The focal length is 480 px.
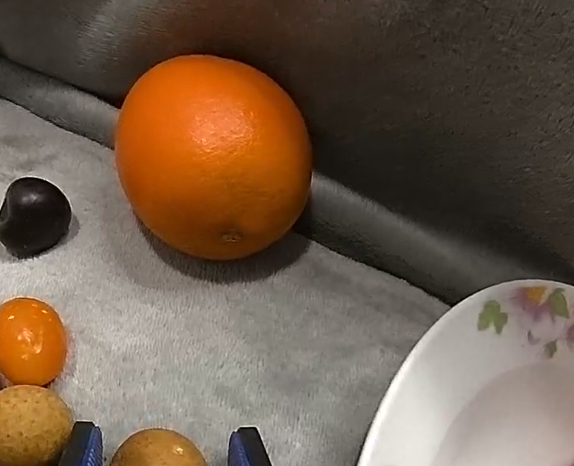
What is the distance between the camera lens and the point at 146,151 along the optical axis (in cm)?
13.6

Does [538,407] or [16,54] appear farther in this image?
[16,54]

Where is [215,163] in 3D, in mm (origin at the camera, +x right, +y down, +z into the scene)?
(-19, -19, 131)

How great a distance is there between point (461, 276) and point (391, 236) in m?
0.03

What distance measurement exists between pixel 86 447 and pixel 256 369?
0.06 m

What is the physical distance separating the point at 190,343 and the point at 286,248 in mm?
52

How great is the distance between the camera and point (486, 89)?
0.12 metres

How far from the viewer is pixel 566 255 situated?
15.1cm

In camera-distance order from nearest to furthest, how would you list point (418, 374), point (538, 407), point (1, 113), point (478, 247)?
point (418, 374), point (538, 407), point (478, 247), point (1, 113)

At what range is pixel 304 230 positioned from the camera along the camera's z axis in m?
0.19

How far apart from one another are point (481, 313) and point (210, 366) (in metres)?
0.09

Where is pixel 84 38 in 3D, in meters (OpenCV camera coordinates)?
(-0.078, -0.084, 0.175)

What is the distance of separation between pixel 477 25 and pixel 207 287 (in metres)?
0.12

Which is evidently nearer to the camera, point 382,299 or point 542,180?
point 542,180

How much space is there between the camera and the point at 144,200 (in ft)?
0.46

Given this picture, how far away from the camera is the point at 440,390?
126 mm

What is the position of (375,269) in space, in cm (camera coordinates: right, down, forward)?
(3.4, 1.3, 18.1)

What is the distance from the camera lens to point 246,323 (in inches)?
5.94

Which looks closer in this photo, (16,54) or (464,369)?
(464,369)

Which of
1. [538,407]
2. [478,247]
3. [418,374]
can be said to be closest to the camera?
[418,374]

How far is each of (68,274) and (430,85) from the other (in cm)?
13.1

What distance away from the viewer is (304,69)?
0.15 m

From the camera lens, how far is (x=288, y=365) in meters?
0.14
